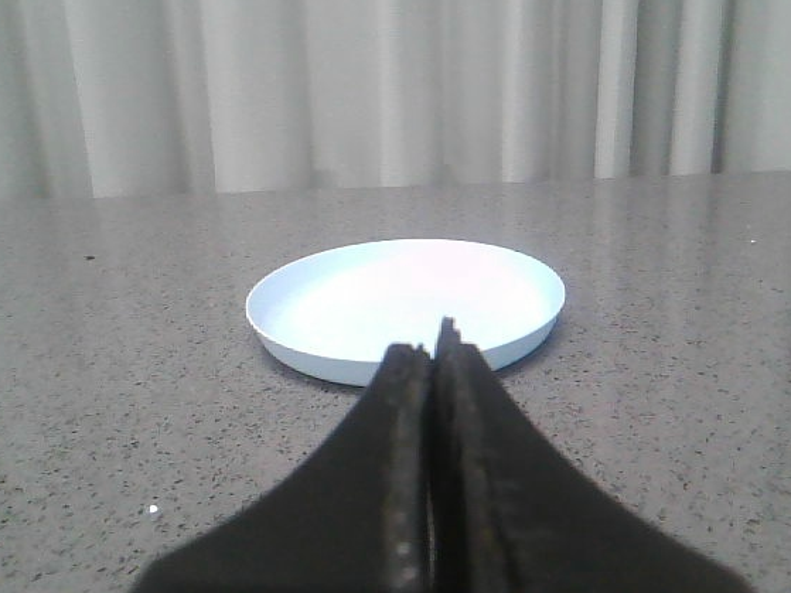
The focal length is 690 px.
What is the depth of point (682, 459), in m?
0.278
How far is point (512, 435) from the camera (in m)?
0.088
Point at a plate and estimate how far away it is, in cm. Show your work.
Position in the image: (328, 312)
Edges: (254, 328), (564, 289)
Size in pixels = sqrt((564 - 254)^2 + (328 - 289)^2) = 312 px
Actual size: about 17.6 cm
Depth = focal length * actual size / size in pixels = 690 * 17.6 / 312 = 38.9 cm
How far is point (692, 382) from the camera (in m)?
0.334
